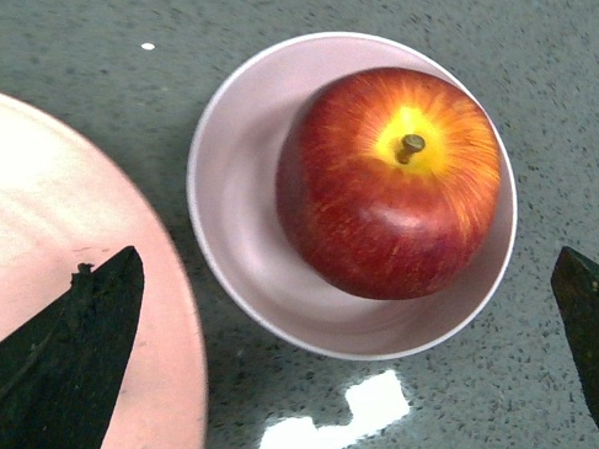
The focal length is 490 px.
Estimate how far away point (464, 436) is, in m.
0.201
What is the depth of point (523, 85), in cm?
26.2
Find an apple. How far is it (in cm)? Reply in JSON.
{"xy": [389, 169], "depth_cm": 14.6}
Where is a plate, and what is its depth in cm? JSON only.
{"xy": [15, 202], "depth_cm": 18.0}
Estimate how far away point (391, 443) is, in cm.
19.4
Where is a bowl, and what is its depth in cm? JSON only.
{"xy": [246, 118], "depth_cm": 19.2}
